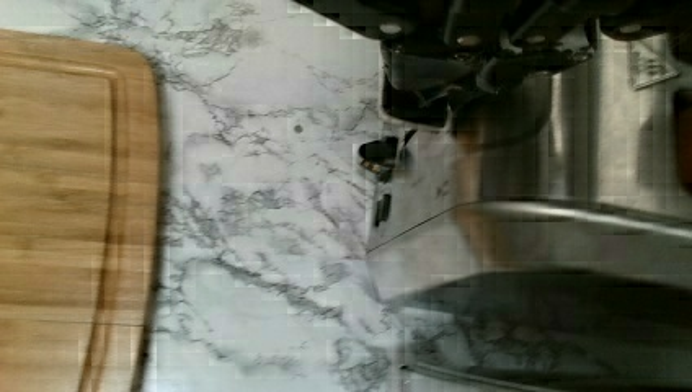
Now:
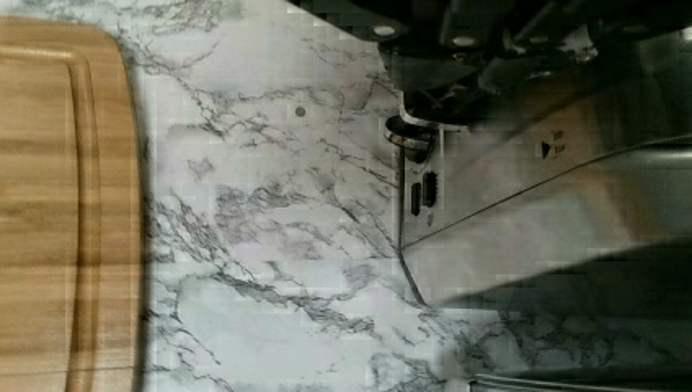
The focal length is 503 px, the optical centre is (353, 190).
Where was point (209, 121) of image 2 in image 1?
[221, 132]
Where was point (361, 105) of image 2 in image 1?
[352, 126]
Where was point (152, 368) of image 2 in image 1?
[158, 329]
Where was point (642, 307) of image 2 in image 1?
[589, 324]
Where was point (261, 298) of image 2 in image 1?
[250, 282]
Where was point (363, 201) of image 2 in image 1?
[344, 210]
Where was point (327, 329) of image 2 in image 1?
[302, 313]
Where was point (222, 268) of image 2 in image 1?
[220, 255]
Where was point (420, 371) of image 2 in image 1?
[378, 356]
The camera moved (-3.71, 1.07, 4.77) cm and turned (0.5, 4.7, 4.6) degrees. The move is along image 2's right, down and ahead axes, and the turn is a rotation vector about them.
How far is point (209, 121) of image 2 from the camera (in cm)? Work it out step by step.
Match in image 1: (221, 132)
Lens distortion: small
Corrected for the turn = (221, 132) rotated by (-0.5, -4.7, -4.6) degrees = (172, 148)
Parallax in x = 172 − 209 = -37 px
Pixels from centre = 172 − 353 = -181 px
Depth = (focal length × move right − pixels from centre × move ahead) / parallax = (503 × (-3.71) − (-181) × 4.77) / (-37) = (-1866.13 − (-863.37)) / (-37) = -1002.76 / (-37) = 27.1 cm
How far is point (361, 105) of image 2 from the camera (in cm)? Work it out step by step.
Match in image 1: (352, 126)
Lens distortion: small
Corrected for the turn = (352, 126) rotated by (-0.5, -4.7, -4.6) degrees = (306, 132)
Parallax in x = 306 − 361 = -55 px
Pixels from centre = 306 − 353 = -47 px
Depth = (focal length × move right − pixels from centre × move ahead) / parallax = (503 × (-3.71) − (-47) × 4.77) / (-55) = (-1866.13 − (-224.19)) / (-55) = -1641.94 / (-55) = 29.9 cm
